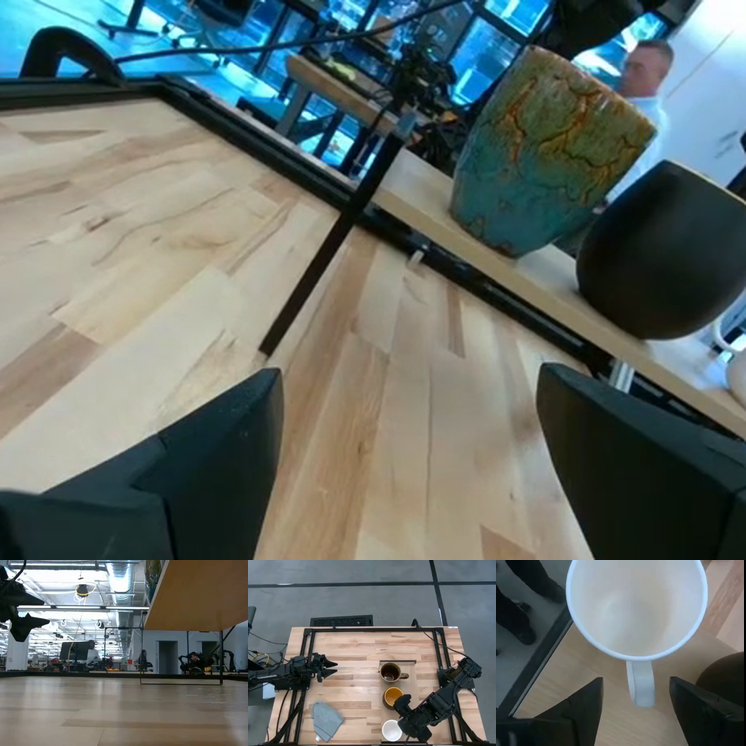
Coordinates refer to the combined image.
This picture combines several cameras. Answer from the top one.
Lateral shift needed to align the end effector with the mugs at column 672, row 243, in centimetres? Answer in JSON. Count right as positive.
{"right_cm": 19.4}
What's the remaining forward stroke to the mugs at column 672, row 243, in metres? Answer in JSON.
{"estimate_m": 0.238}
